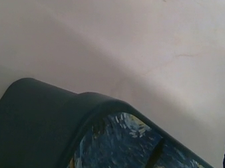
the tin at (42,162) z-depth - 0.078 meters.
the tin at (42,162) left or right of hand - Left.
